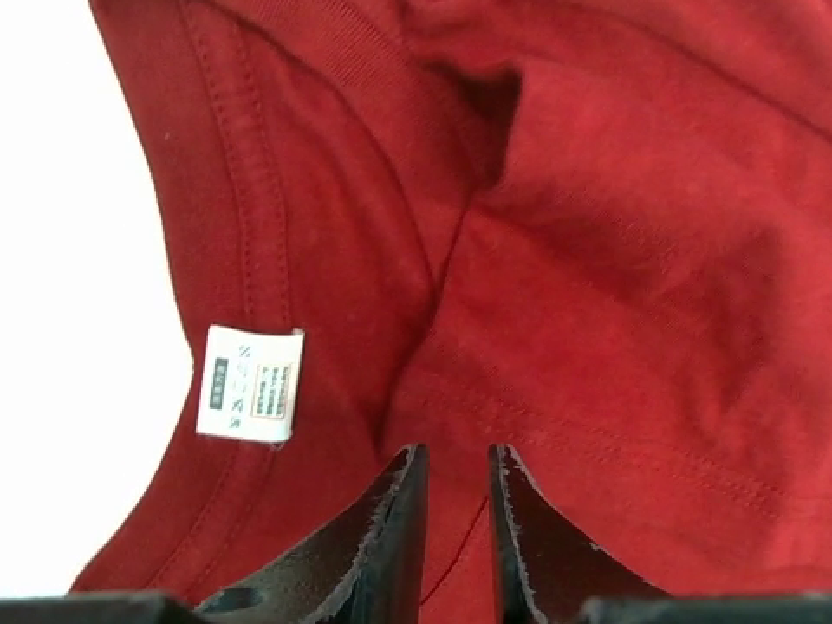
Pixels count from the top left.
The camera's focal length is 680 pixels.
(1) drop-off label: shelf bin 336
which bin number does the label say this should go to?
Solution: the label says it goes to bin 336.
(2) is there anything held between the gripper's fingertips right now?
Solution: no, nothing between them
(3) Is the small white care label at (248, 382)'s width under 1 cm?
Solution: No
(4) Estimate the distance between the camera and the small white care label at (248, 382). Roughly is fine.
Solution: Approximately 16 cm
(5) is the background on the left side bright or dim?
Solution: it's very bright, pretty much washed out to plain white.
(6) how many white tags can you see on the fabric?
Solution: just one
